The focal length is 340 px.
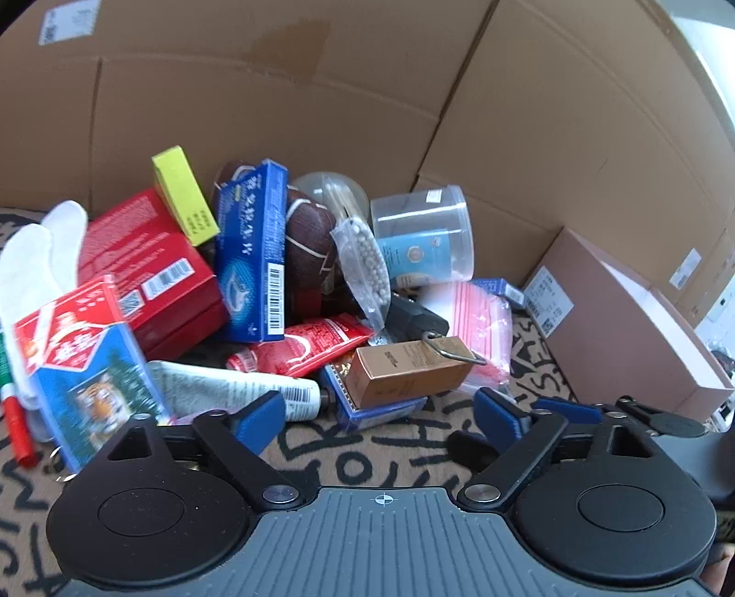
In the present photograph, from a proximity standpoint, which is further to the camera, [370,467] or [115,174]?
[115,174]

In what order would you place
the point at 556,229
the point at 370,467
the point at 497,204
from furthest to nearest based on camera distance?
the point at 556,229 → the point at 497,204 → the point at 370,467

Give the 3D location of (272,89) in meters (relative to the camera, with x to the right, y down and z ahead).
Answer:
(-0.093, -0.189, 0.236)

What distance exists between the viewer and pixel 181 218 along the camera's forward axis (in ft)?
0.584

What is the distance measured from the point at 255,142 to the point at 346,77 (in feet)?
0.321

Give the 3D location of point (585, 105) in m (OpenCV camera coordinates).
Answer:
(0.223, -0.226, 0.276)

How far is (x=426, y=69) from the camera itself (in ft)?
0.821

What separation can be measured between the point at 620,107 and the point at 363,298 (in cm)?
37.6

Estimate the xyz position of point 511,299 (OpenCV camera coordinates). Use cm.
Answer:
(13.8, -1.3, 34.9)

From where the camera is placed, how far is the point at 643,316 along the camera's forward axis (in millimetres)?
258

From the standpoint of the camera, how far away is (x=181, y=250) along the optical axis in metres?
0.172

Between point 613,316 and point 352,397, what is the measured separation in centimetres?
27.2

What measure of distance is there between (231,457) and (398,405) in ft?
0.495

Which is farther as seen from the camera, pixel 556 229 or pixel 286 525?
pixel 556 229

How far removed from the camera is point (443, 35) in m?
0.228

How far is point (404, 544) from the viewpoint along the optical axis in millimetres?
48

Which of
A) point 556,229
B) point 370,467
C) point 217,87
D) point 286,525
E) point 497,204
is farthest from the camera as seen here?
point 556,229

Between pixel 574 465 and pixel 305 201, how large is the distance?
0.200 meters

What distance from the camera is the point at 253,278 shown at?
18.8 cm

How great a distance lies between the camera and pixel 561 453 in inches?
3.32

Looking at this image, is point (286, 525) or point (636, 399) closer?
point (286, 525)

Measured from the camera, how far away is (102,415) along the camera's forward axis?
105 millimetres

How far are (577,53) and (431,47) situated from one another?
16.3 cm
